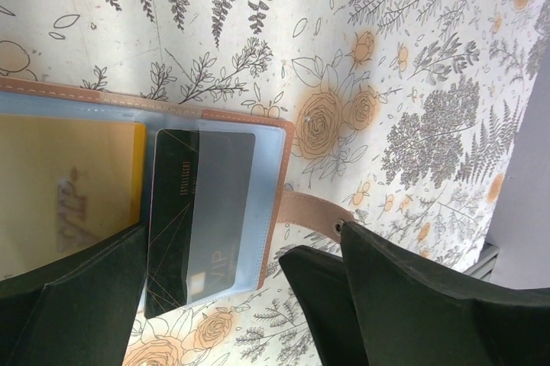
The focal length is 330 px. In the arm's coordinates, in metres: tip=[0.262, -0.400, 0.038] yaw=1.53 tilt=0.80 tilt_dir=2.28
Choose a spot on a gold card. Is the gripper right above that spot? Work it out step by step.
Gold card: at (61, 164)
Where the gripper would land: (228, 214)
Gap right in the picture ≈ -0.067 m
Gap up in the picture ≈ 0.036 m
Picture right, in the arm's axes = (cos(yaw), sin(yaw)) = (cos(1.53), sin(1.53)) = (0.041, 0.999)
Picture up, in the arm's axes = (-sin(yaw), cos(yaw)) = (-0.999, 0.041)
Move = gap right × picture right + gap up × picture up = -0.067 × (0.041, 0.999) + 0.036 × (-0.999, 0.041) = (-0.039, -0.065) m
New position = tip + move = (0.262, -0.400) + (-0.039, -0.065) = (0.223, -0.465) m
Distance to move = √((-0.039)² + (-0.065)²) = 0.076 m
Lined up (within 0.02 m)? 0.076 ≥ 0.02, so no
